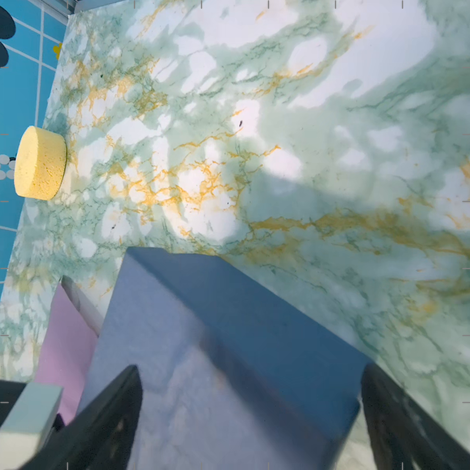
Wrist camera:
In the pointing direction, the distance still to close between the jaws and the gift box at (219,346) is 11 millimetres.
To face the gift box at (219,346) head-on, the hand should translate 11 millimetres to the left and 2 millimetres up.
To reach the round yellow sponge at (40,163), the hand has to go left.
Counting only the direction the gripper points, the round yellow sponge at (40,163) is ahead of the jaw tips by 308 millimetres.
